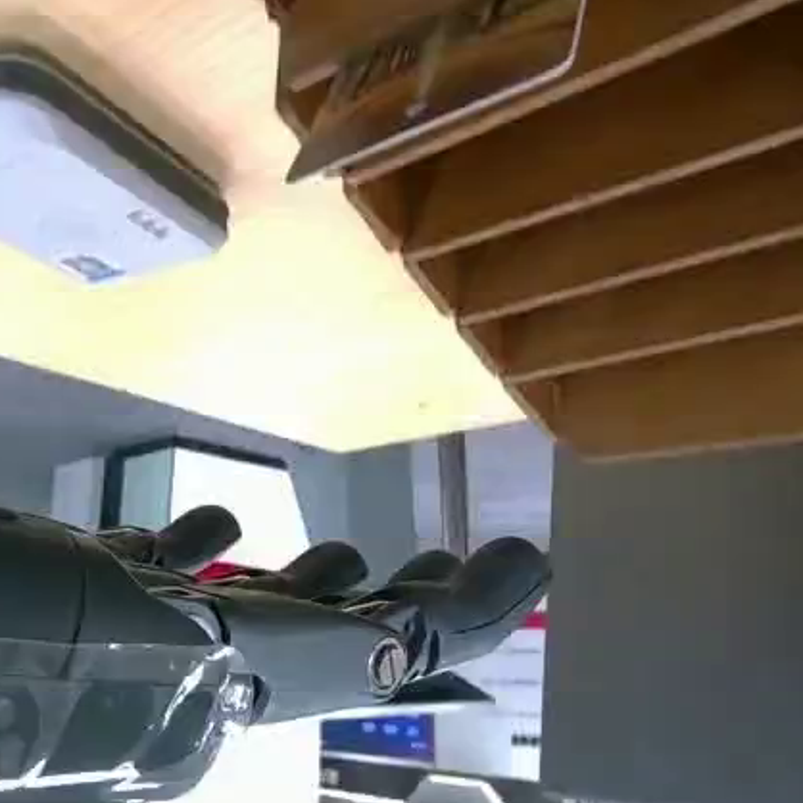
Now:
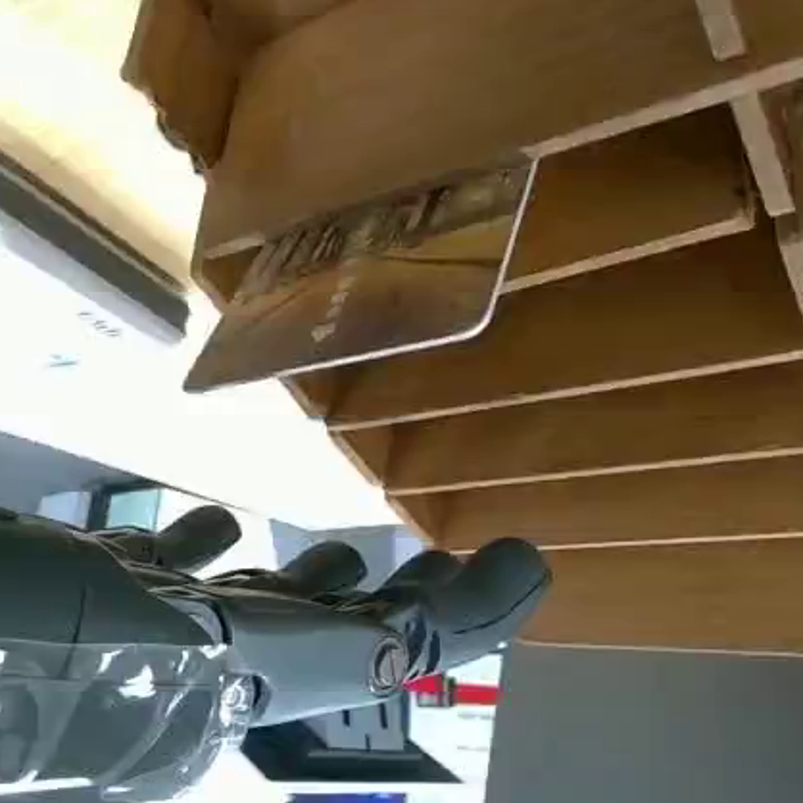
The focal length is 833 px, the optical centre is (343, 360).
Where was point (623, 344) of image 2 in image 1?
[684, 133]
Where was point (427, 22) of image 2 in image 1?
out of view
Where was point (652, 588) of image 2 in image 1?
[709, 392]
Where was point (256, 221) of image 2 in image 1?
[340, 45]
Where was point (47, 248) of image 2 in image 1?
[98, 146]
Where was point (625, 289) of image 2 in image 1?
[681, 86]
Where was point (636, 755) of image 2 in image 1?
[689, 588]
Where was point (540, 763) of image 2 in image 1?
[598, 607]
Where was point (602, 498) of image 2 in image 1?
[661, 305]
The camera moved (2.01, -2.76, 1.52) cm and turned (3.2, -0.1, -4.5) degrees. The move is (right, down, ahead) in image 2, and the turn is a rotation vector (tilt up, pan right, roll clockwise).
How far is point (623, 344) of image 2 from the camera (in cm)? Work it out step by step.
Same point in image 1: (684, 133)
Lens distortion: small
With the camera's turn undone = (684, 133) rotated by (-3.2, 0.1, 4.5) degrees = (696, 209)
Parallax in y = 209 − 344 = -135 px
Pixels from centre = 209 − 360 = -151 px
Depth = (focal length × move down − pixels from centre × move ahead) / parallax = (833 × (-2.76) − (-151) × 1.52) / (-135) = (-2299.08 − (-229.52)) / (-135) = -2069.56 / (-135) = 15.3 cm
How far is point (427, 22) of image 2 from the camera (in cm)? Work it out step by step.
Same point in image 1: out of view, so can't triangulate
Depth ≈ 14.6 cm
